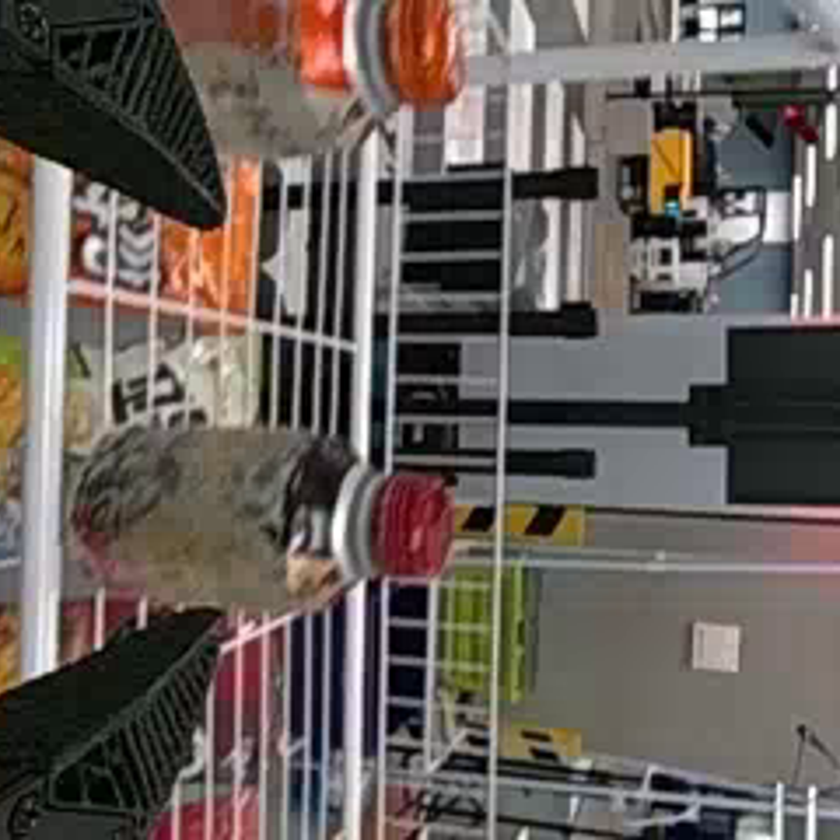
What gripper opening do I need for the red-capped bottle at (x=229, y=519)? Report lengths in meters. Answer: ~0.065 m
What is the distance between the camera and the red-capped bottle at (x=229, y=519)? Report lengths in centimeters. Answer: ~24.5 cm
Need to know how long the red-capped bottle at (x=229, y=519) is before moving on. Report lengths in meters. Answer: ~0.132 m
